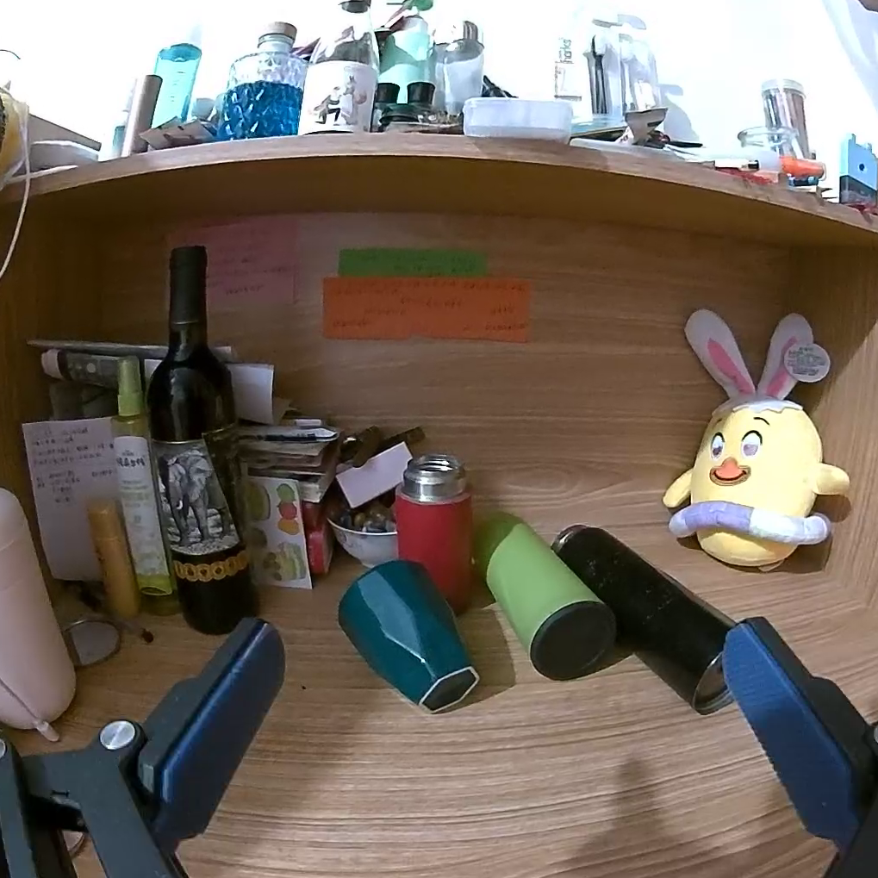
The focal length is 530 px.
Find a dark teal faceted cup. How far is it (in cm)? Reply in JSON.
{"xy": [407, 634], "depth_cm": 31.5}
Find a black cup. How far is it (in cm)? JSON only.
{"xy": [648, 617], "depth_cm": 35.4}
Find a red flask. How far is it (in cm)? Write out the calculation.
Pixel: (432, 531)
Opposite edges: (396, 531), (472, 531)
Size in pixels = 472 - 396 = 76 px
Actual size ≈ 5.9 cm
Distance from the camera = focal length · actual size / size in pixels = 530 · 5.9 / 76 = 41.1 cm
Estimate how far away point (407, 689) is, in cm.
30.7
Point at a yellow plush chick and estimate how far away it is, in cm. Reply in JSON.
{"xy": [756, 492], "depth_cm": 47.5}
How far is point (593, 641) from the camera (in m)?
0.36
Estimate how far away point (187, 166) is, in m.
0.25
